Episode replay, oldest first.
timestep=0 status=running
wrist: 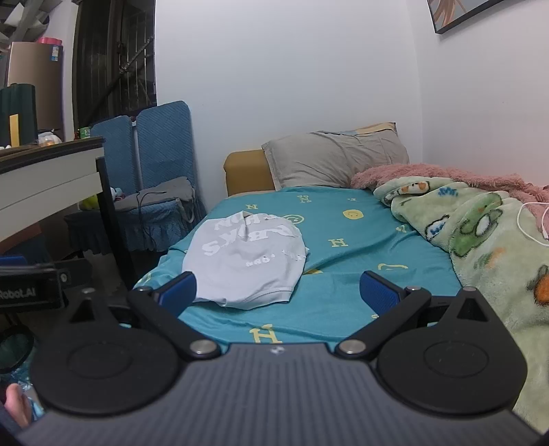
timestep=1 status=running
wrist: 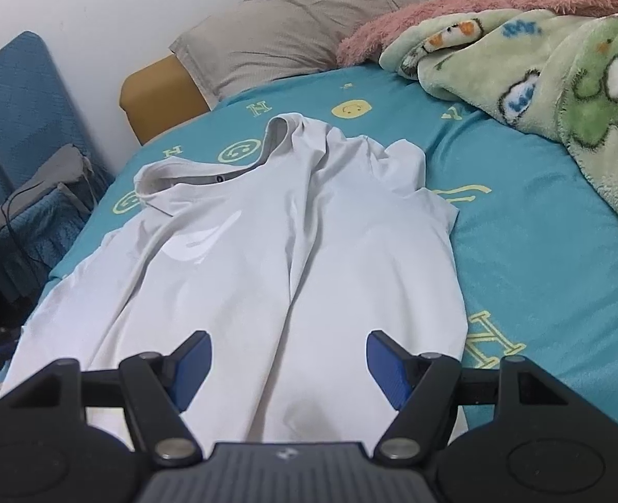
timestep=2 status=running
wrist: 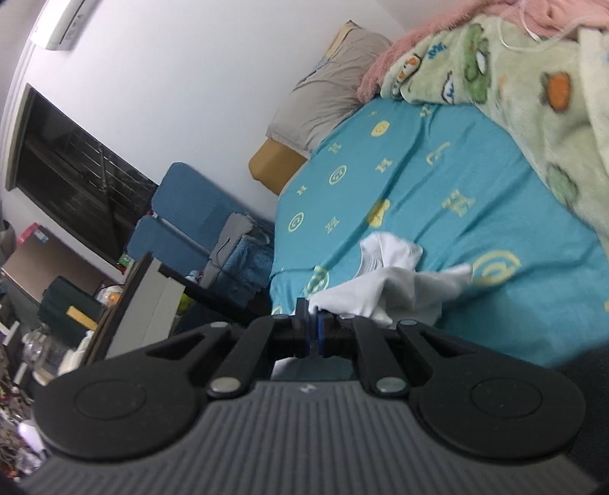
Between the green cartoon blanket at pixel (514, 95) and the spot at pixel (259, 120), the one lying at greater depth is the spot at pixel (259, 120).
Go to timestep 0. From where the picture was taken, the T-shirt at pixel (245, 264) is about 48.3 cm away.
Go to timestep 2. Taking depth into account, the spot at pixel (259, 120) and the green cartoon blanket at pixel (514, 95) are 125.2 cm apart.
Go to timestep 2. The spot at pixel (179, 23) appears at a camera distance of 102.9 cm.
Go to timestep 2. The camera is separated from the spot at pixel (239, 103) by 129.6 cm.
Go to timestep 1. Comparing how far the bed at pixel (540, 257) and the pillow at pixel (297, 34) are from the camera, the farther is the pillow.
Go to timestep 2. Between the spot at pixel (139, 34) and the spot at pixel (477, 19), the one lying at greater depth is the spot at pixel (139, 34).
